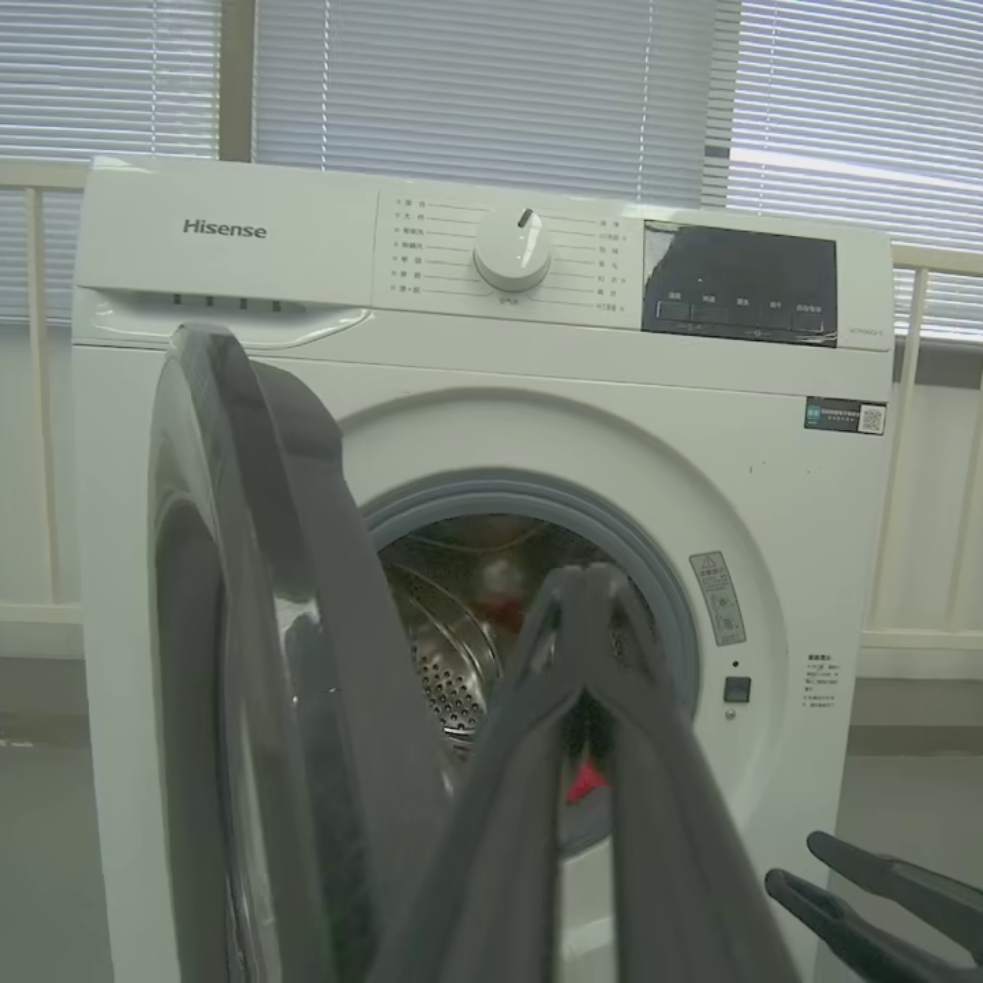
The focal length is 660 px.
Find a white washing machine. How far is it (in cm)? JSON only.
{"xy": [593, 370], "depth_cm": 47.4}
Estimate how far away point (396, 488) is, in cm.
49.2
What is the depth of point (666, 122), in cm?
130.5
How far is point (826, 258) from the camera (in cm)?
48.0
